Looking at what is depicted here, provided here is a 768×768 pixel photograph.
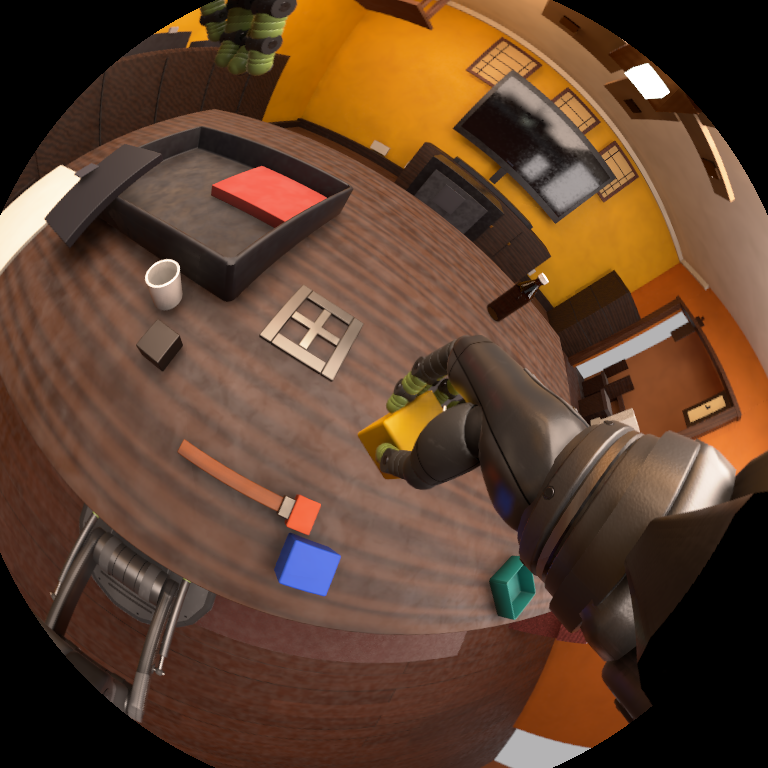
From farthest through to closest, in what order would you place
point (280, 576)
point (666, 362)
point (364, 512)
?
point (666, 362) → point (364, 512) → point (280, 576)

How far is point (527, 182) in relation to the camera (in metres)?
2.14

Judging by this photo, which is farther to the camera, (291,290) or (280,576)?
(291,290)

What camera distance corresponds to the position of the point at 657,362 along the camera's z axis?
7.713 ft

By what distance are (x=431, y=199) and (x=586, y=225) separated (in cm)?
274.6

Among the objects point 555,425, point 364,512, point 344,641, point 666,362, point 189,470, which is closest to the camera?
point 555,425

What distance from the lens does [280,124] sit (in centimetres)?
191.6

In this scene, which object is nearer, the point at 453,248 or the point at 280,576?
the point at 280,576

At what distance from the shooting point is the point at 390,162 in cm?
259.6

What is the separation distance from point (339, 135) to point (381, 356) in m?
4.06

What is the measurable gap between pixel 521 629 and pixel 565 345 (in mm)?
3854

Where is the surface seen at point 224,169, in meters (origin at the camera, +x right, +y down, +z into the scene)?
(-0.431, -0.580, 0.407)

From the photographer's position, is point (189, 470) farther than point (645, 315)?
No

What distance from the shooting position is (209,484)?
9.56 inches

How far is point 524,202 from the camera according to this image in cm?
252.0

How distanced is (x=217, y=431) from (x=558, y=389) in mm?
1111

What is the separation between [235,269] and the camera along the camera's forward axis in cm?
28.0

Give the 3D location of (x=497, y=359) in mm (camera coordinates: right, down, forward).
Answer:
(51, -11, 105)

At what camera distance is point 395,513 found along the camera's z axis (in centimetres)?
35.5

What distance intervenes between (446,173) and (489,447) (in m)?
2.26

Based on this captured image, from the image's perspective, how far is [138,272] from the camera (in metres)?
0.25

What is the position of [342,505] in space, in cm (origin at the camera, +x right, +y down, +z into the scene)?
(-5.8, 16.9, 32.1)

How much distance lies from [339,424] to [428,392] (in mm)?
192
